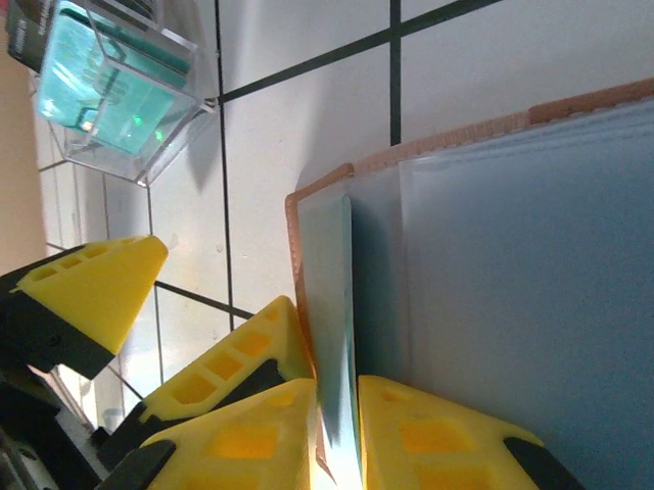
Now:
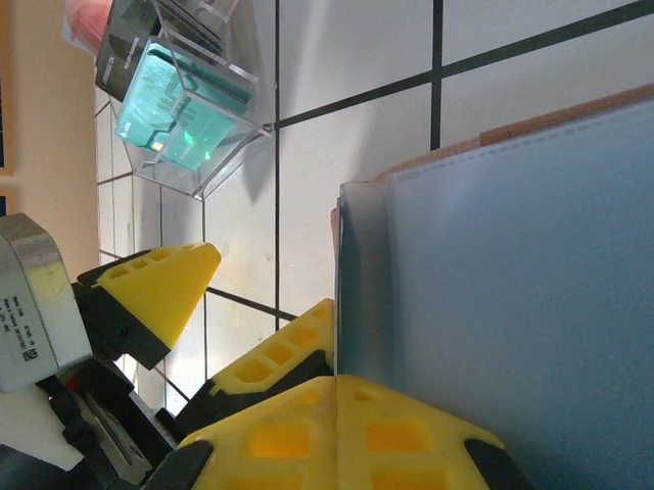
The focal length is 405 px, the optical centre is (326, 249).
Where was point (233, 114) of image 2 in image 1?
[171, 88]
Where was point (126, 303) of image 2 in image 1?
[55, 308]
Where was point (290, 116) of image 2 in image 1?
[235, 89]
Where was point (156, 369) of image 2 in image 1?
[109, 369]
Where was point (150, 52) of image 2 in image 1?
[62, 12]
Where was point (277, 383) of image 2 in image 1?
[221, 401]
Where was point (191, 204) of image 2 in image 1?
[135, 191]
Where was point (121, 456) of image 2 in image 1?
out of view
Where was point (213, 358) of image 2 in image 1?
[168, 357]
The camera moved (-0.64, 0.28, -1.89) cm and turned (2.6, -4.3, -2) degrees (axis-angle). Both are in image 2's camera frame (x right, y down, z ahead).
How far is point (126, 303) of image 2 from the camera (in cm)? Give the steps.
Match in image 1: (55, 308)
Lens distortion: small
Without the rotation = (55, 308) rotated by (-2.6, 4.3, 2) degrees = (93, 315)
Disparity in x = 93 - 126 = -33 px
Pixels from centre = 93 - 326 = -233 px
Depth = (focal length * move right - pixels from centre * move ahead) / disparity = (405 * (-0.64) - (-233) * (-1.89)) / (-33) = (-259.2 - 440.37) / (-33) = -699.57 / (-33) = 21.2 cm
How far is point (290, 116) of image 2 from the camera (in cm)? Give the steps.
Match in image 1: (235, 89)
Lens distortion: small
Without the rotation = (235, 89) rotated by (-2.6, 4.3, 2) degrees = (273, 109)
Disparity in x = 273 - 290 = -17 px
Pixels from centre = 273 - 326 = -53 px
Depth = (focal length * move right - pixels from centre * move ahead) / disparity = (405 * (-0.64) - (-53) * (-1.89)) / (-17) = (-259.2 - 100.17) / (-17) = -359.37 / (-17) = 21.1 cm
